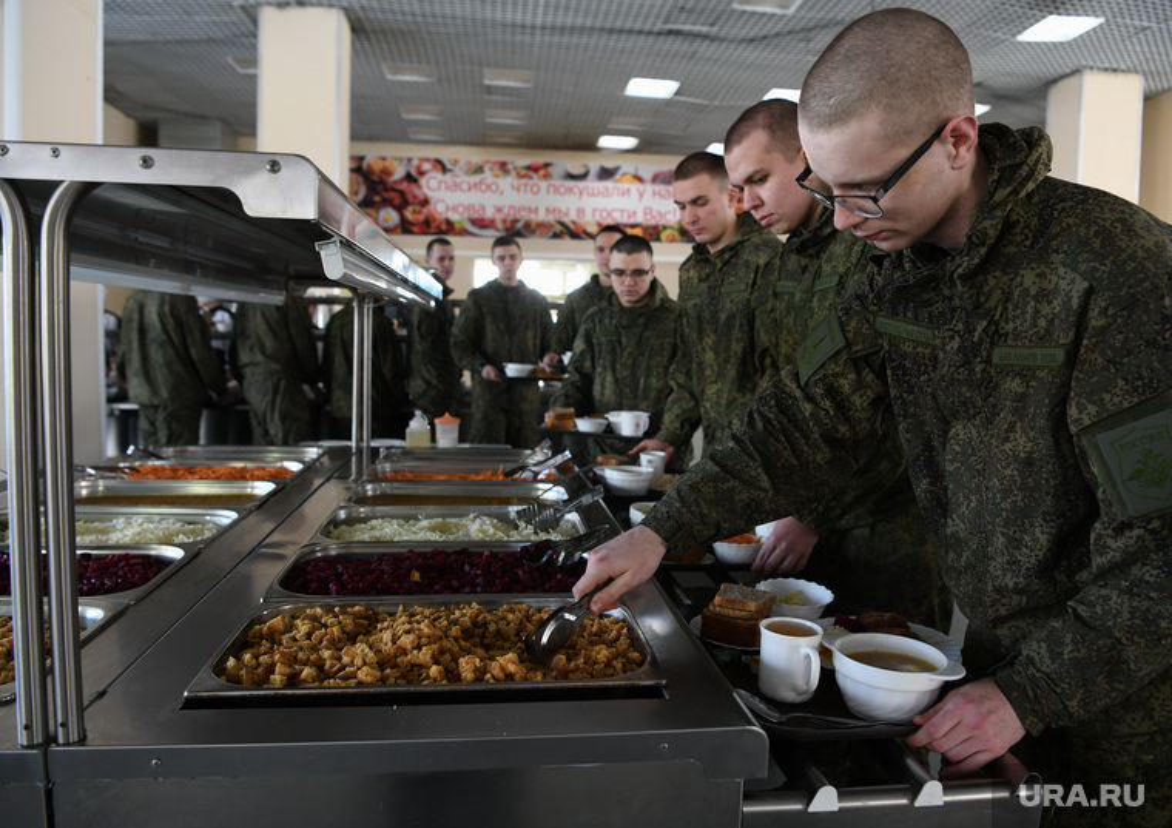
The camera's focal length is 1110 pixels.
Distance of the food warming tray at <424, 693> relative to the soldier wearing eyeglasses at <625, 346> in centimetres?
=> Roughly 270 centimeters
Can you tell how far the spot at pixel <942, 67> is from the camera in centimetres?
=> Roughly 129 centimeters
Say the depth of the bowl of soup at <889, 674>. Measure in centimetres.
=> Roughly 120 centimeters
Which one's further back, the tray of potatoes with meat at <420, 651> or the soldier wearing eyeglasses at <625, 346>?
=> The soldier wearing eyeglasses
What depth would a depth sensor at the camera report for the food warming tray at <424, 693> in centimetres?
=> Roughly 124 centimeters
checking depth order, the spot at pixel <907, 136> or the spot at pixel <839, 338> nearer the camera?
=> The spot at pixel <907, 136>
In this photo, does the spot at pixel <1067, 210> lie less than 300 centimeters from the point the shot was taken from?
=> Yes
